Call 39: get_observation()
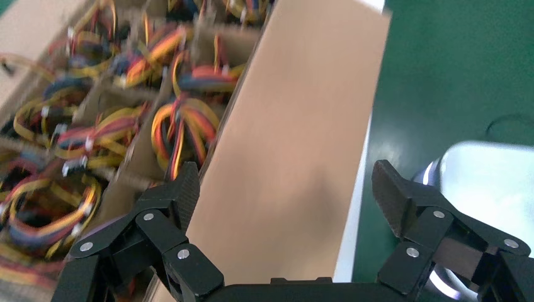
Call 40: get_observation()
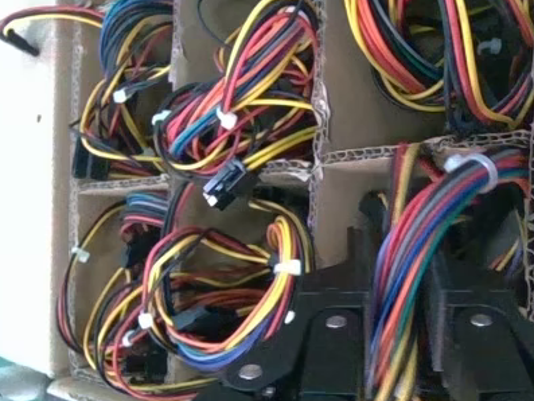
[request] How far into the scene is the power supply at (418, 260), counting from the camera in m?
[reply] ~0.147 m.
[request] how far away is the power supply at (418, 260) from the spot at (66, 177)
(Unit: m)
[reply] ~0.222 m.
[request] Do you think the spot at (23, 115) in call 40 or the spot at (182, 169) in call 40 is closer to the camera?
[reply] The spot at (182, 169) in call 40.
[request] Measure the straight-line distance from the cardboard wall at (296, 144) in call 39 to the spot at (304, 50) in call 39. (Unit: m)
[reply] ~0.101 m.
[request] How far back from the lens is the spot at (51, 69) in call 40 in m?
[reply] ~0.321 m.
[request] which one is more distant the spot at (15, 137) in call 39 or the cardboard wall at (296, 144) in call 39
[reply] The spot at (15, 137) in call 39.
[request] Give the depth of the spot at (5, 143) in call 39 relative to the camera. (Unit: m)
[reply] ~0.286 m.
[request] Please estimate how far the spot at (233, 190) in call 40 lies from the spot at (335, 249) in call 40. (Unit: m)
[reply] ~0.043 m.
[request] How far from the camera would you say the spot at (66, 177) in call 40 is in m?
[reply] ~0.317 m.
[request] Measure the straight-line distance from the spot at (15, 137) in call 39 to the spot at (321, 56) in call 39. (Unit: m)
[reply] ~0.330 m.
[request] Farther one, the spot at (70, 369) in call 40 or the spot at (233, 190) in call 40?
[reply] The spot at (70, 369) in call 40.
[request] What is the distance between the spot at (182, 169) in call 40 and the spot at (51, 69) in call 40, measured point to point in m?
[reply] ~0.126 m.
